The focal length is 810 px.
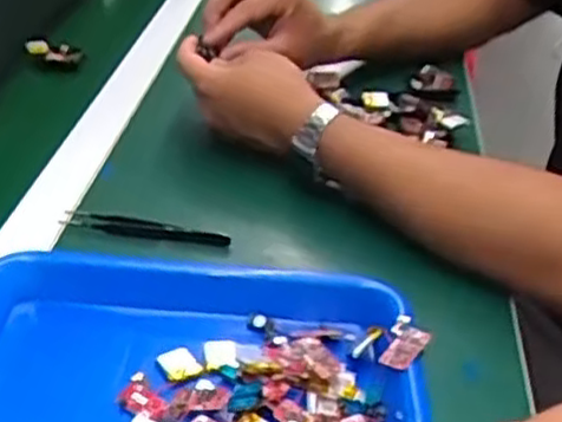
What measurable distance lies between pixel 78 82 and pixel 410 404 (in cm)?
80.4

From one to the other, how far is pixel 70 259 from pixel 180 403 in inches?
4.65

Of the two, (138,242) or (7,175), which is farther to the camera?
(7,175)

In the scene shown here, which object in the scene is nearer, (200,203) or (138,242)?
(138,242)

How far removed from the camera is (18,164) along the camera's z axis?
1262 millimetres

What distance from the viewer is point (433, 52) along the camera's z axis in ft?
2.875

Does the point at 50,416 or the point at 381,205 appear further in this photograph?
the point at 381,205

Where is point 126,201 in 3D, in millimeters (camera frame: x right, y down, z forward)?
(-120, -7, 625)

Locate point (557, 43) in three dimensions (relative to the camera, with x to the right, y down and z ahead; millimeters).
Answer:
(621, -377, 1876)

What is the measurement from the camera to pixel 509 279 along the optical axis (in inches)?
20.14

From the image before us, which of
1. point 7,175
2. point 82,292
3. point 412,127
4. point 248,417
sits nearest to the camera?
point 248,417

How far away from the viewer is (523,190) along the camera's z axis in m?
0.500

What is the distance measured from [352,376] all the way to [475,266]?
5.46 inches

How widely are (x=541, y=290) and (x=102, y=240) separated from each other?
0.925 feet

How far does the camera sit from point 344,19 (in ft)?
2.615

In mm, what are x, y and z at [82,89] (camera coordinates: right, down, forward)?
(-271, -166, 1095)

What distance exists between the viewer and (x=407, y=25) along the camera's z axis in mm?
814

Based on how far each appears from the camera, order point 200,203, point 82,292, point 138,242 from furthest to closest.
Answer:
point 200,203
point 138,242
point 82,292

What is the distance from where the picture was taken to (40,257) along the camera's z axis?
47.1 centimetres

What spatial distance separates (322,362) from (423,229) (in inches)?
5.97

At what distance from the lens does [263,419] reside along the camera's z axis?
40.1 cm

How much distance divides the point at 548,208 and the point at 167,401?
0.248 metres

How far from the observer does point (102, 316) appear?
474 mm
